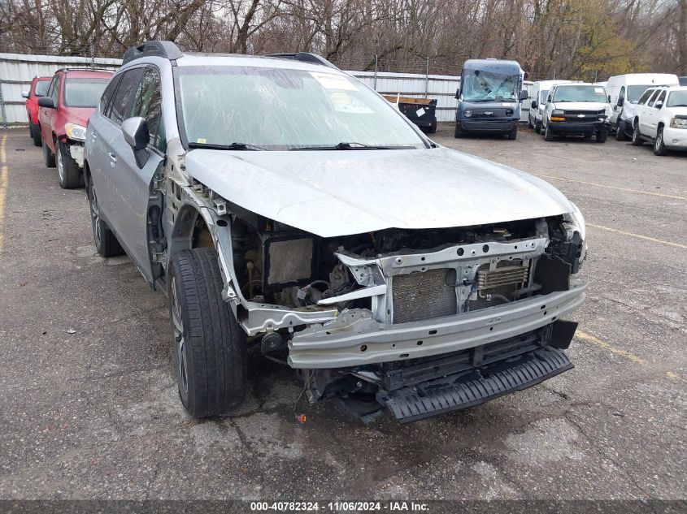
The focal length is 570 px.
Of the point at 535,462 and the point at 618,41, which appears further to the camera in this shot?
the point at 618,41

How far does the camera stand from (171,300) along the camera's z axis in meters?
3.18

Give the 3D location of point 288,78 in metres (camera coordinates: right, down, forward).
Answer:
(-0.39, -1.28, 4.07)

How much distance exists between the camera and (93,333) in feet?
13.3

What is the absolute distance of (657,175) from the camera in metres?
12.6

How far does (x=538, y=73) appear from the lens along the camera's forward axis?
3338 centimetres

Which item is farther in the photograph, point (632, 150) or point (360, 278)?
point (632, 150)

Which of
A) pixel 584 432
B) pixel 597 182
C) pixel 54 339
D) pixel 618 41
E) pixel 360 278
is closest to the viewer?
pixel 360 278

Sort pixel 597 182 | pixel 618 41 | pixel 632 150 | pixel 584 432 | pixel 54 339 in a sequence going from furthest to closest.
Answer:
pixel 618 41, pixel 632 150, pixel 597 182, pixel 54 339, pixel 584 432

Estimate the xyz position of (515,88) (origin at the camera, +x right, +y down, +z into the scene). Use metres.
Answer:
(5.83, -5.72, 19.28)

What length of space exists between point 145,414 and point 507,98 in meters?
18.4

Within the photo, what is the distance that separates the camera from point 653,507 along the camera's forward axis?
2518mm

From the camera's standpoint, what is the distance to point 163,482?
2553 mm

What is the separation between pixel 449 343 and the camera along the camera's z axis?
2.53m

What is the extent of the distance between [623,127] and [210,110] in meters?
19.8

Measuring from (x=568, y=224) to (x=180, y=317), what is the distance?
216cm

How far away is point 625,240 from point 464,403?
5208 millimetres

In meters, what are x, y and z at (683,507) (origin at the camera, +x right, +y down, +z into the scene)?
(1.50, 1.11, 2.52)

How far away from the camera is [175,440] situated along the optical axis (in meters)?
2.86

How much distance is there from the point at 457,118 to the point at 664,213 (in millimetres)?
11680

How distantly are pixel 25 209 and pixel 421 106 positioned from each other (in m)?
13.7

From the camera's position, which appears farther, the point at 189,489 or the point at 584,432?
the point at 584,432

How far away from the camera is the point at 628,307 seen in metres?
4.83
